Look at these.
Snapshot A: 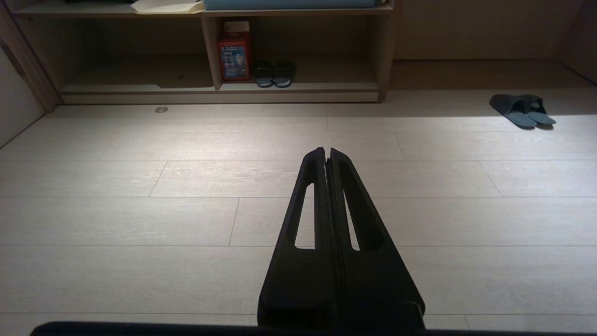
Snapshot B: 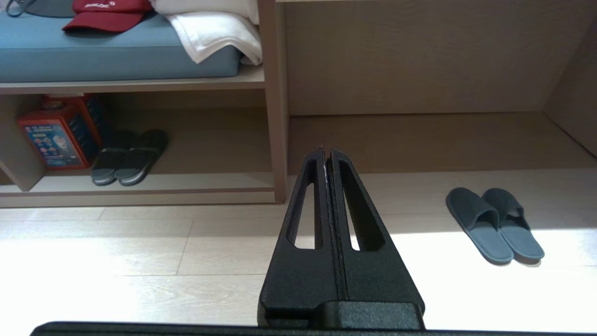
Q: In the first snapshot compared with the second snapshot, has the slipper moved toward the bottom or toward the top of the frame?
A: toward the top
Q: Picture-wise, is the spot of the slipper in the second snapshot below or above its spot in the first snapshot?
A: below
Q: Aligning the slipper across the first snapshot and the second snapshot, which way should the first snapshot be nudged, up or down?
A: down
